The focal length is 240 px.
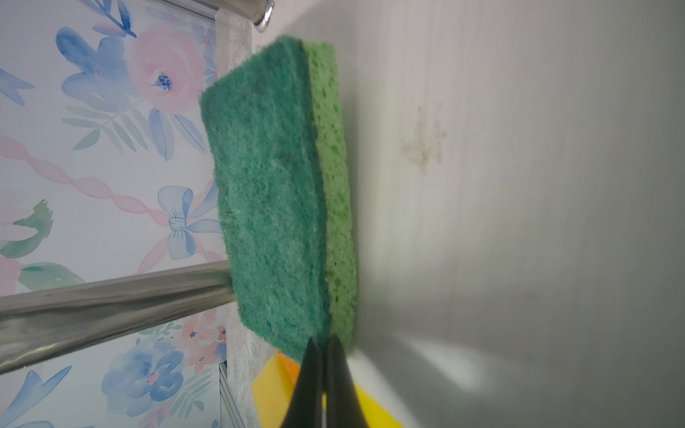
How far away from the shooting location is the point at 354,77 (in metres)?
0.091

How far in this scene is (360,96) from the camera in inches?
3.52

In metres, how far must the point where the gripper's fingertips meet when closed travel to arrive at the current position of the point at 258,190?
0.064

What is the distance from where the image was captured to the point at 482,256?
0.061 metres

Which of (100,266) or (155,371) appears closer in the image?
(100,266)

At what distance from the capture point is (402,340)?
8.1cm

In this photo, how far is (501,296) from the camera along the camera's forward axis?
2.27 inches

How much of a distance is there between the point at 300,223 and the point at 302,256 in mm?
11

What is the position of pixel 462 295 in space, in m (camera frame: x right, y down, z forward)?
(0.038, 0.021, 0.065)

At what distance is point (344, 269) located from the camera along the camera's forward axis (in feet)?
0.288

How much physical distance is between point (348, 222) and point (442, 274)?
34mm

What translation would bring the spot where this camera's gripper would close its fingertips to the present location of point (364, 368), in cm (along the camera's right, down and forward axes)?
(1.7, 0.7, 0.2)

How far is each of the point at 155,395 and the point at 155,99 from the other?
56.6 centimetres

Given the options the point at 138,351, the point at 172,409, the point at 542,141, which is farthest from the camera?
the point at 172,409

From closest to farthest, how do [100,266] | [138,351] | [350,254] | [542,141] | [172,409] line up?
[542,141]
[350,254]
[100,266]
[138,351]
[172,409]

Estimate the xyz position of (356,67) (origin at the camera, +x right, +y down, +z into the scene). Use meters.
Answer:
(0.012, -0.051, 0.090)

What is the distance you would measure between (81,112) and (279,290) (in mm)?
509

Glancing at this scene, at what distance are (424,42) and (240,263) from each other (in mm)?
113

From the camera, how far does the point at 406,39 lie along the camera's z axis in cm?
7.3

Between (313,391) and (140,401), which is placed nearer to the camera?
(313,391)

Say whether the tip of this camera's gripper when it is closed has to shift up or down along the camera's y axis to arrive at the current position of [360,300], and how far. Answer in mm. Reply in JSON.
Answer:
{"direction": "up", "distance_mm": 18}

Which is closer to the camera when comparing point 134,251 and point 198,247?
point 134,251

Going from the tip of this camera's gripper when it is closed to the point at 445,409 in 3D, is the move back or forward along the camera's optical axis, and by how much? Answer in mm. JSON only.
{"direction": "back", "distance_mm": 24}

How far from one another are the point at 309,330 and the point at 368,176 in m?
0.059

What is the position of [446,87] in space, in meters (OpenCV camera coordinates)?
(0.033, -0.032, 0.065)

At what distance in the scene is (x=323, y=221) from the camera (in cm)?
7.9

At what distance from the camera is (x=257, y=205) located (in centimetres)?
9.9
